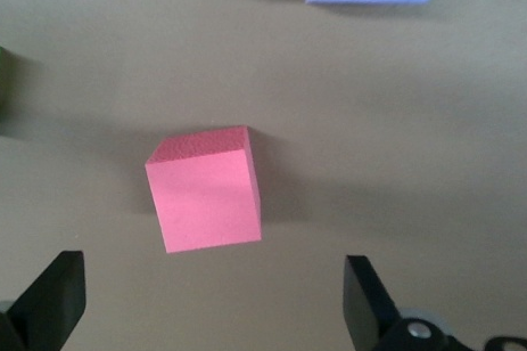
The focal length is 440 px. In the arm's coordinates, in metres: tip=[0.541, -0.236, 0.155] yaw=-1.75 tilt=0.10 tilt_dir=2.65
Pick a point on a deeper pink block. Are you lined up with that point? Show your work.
Deeper pink block: pixel (202, 179)
Spot straight below the gripper: (230, 182)
Error right in the picture ≈ -0.017 m
Error up in the picture ≈ 0.002 m
Picture right, in the arm's axes = (cos(yaw), sin(yaw)) = (cos(-1.75), sin(-1.75)) = (-0.178, -0.984)
Picture up, in the arm's axes = (-sin(yaw), cos(yaw)) = (0.984, -0.178)
Move = error right × picture right + error up × picture up = -0.017 × (-0.178, -0.984) + 0.002 × (0.984, -0.178) = (0.005, 0.016) m
Goal = tip + move = (0.541, -0.236) + (0.005, 0.016) = (0.546, -0.220) m
Length of the move = √(0.005² + 0.016²) = 0.017 m
Lined up (within 0.02 m)? 0.017 < 0.02, so yes
